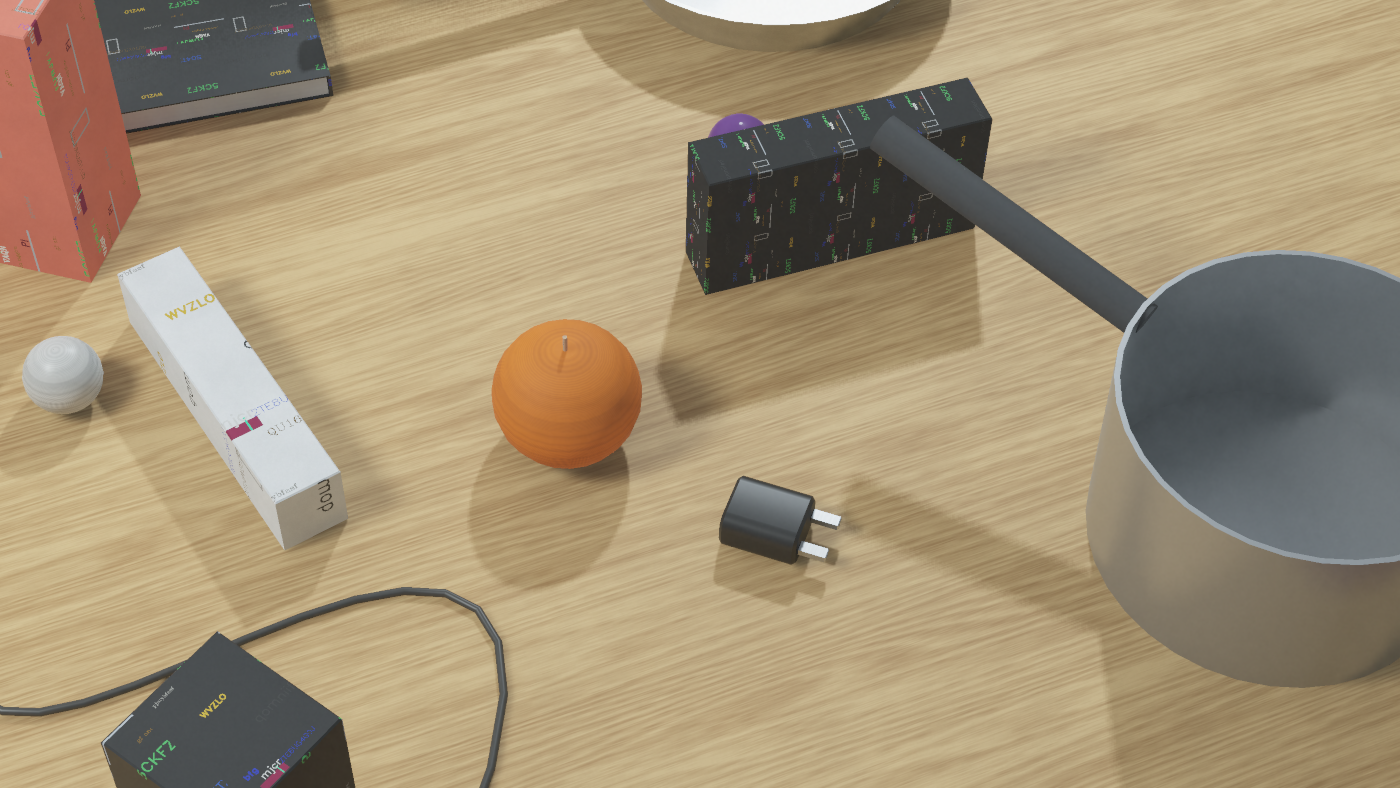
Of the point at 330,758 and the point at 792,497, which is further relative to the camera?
the point at 792,497

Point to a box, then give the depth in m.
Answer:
(234, 398), 1.239 m

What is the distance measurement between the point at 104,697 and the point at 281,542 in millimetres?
123

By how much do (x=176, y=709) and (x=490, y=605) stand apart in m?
0.30

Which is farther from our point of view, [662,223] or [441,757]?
[662,223]

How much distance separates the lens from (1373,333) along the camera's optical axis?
4.083ft

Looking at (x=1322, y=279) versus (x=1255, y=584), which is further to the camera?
(x=1322, y=279)

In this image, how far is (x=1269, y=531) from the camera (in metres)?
1.25

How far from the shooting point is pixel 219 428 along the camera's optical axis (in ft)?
4.05

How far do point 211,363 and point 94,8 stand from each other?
205mm

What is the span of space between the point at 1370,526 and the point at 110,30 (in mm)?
809

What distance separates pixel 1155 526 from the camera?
115.0 cm

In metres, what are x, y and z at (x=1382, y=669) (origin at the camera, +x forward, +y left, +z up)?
(1.199, -0.351, -0.142)

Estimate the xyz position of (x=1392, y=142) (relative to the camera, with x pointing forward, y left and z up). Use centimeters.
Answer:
(143.8, -42.7, 15.5)

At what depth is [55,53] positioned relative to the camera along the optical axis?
1235 millimetres

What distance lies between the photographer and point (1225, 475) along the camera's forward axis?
1.27 metres

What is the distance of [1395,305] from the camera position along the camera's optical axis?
48.15 inches

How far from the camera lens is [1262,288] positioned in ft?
4.07

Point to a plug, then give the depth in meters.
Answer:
[773, 521], 1.219 meters
